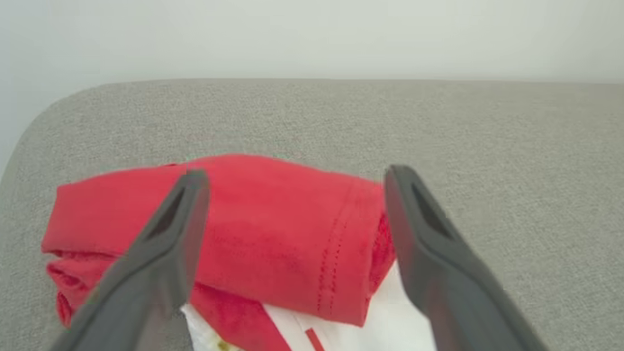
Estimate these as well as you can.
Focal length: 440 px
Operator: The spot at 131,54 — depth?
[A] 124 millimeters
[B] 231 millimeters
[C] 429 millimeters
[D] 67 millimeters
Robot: C
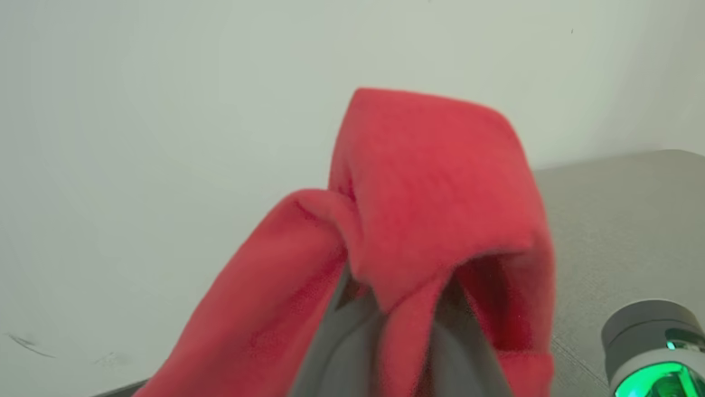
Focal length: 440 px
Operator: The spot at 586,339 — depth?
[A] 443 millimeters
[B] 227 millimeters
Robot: A
